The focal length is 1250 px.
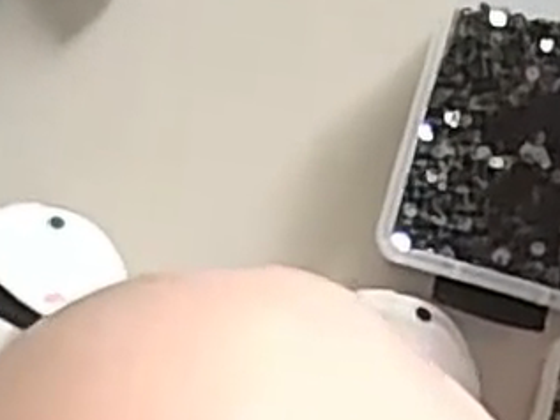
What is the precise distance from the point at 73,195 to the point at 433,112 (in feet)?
0.631

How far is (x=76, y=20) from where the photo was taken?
0.683 metres

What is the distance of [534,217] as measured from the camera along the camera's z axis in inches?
25.58

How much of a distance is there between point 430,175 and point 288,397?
46.2 centimetres

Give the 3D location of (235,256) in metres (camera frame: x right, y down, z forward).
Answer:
(-0.022, 0.024, 0.631)

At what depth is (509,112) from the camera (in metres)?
0.661

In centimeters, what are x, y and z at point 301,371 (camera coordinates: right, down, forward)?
(0.3, 2.6, 20.0)

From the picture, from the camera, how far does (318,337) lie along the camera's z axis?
210mm

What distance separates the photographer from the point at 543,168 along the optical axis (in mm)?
655

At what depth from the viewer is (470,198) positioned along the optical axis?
0.648 m

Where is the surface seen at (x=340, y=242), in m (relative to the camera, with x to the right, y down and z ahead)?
(0.031, 0.017, 0.644)

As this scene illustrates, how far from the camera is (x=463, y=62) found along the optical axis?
66.7 cm

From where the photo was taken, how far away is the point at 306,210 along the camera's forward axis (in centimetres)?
64.4

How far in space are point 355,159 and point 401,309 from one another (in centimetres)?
9.3

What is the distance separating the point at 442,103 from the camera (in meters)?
0.660

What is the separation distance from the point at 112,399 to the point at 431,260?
0.434 meters
